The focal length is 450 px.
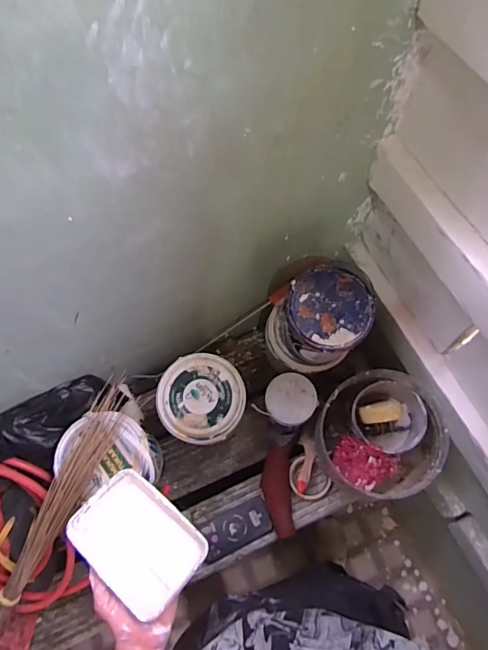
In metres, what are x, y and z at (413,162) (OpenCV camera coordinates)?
(0.263, -0.252, 0.696)

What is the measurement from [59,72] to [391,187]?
50.8 cm

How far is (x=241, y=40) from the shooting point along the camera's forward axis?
1.559ft

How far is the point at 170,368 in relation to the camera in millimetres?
917

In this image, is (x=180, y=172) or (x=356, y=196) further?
(x=356, y=196)

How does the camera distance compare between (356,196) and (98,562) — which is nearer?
(98,562)

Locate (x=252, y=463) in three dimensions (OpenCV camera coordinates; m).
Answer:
(0.020, 0.323, 1.043)

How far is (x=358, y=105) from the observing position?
0.632 m

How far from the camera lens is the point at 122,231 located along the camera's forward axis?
0.640m

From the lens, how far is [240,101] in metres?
0.538

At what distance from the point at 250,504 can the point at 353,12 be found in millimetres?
889

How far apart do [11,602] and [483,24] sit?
3.743ft

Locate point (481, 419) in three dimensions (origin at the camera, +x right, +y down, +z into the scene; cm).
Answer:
(42.2, 16.8, 79.6)

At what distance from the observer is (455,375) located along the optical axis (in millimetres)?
825

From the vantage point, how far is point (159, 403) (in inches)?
35.31

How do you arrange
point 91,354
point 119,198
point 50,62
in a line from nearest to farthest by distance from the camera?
point 50,62 < point 119,198 < point 91,354

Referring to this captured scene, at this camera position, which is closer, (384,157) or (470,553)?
(384,157)

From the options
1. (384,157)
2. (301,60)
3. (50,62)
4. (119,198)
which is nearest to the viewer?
(50,62)

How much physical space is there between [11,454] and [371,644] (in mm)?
742

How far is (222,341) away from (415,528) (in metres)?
0.881

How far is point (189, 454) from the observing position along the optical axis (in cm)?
104.7

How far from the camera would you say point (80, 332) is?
80.2 centimetres

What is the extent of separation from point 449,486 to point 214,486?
532mm
